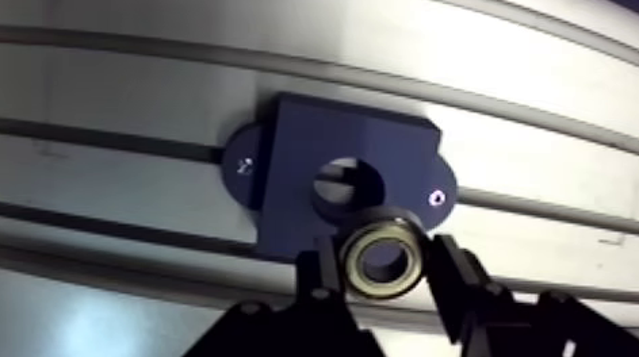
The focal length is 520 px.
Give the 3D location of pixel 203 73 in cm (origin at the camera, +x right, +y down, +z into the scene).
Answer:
(-5.5, -5.0, 24.0)

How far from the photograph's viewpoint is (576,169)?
0.881ft

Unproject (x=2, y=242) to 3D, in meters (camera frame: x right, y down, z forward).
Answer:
(-0.186, 0.036, 0.263)

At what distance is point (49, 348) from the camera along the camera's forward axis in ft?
0.901

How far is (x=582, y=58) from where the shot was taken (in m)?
0.247

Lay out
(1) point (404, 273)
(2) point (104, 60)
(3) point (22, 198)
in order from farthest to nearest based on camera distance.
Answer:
(3) point (22, 198), (2) point (104, 60), (1) point (404, 273)

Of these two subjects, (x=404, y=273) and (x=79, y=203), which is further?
(x=79, y=203)

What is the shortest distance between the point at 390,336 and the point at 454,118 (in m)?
0.128

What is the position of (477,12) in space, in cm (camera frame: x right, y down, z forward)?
(7.7, -8.1, 23.7)

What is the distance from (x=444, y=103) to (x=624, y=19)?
117 millimetres

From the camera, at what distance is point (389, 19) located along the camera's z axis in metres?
0.236

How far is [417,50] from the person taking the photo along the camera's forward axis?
0.242 metres

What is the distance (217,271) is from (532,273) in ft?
0.606

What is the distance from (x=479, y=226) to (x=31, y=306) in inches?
10.27

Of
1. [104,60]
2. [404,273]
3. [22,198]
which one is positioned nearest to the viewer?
[404,273]

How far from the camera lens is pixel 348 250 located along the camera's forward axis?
0.570 ft

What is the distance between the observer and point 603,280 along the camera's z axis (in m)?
0.296

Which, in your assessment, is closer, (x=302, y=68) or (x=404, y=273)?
(x=404, y=273)

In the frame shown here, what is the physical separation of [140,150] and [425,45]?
0.496ft

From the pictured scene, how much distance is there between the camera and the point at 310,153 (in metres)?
0.232

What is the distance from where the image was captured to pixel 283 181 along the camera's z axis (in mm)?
236

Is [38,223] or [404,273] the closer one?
[404,273]

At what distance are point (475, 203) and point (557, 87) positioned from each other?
0.078 metres
